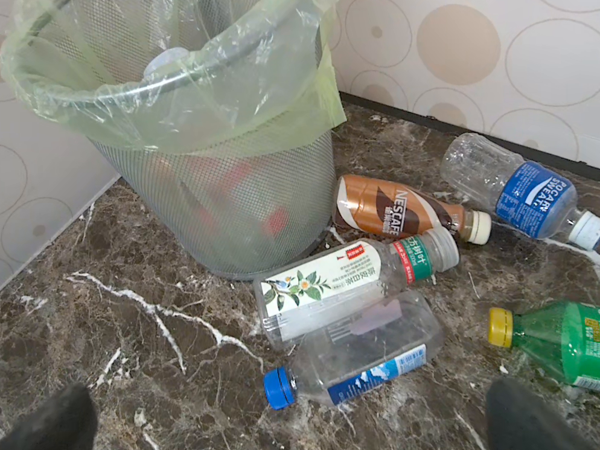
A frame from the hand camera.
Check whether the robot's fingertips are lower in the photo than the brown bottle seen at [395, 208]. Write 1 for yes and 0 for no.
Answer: 1
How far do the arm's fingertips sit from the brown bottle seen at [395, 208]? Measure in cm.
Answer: 35.6
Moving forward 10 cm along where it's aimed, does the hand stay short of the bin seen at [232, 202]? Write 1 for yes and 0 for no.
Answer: 1
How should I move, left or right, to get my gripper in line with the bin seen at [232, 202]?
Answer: left
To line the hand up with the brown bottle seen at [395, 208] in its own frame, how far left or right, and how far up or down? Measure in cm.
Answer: 11.6 right; 13.9 down
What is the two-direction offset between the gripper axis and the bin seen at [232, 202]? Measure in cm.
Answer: 4.7 left; 9.9 down
